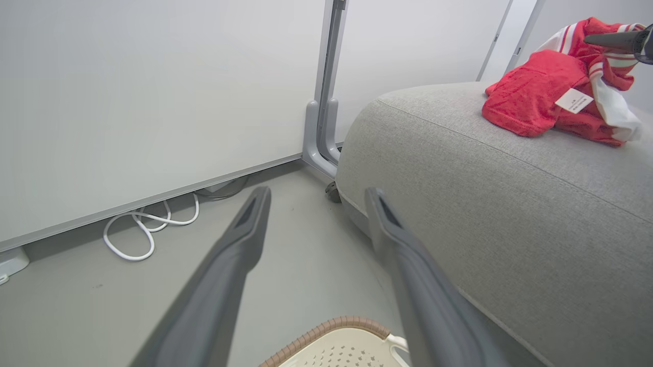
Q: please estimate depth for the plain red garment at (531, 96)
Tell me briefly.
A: The z-distance from the camera to the plain red garment at (531, 96) is 32.6 cm.
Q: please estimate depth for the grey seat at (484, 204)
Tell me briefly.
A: The z-distance from the camera to the grey seat at (484, 204) is 32.9 cm.
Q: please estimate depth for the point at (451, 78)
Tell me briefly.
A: The z-distance from the camera to the point at (451, 78) is 118.0 cm.
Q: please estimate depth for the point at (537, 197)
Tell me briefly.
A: The z-distance from the camera to the point at (537, 197) is 29.0 cm.
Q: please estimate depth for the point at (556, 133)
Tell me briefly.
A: The z-distance from the camera to the point at (556, 133) is 33.4 cm.
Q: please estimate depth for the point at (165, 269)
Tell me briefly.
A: The z-distance from the camera to the point at (165, 269) is 48.3 cm.
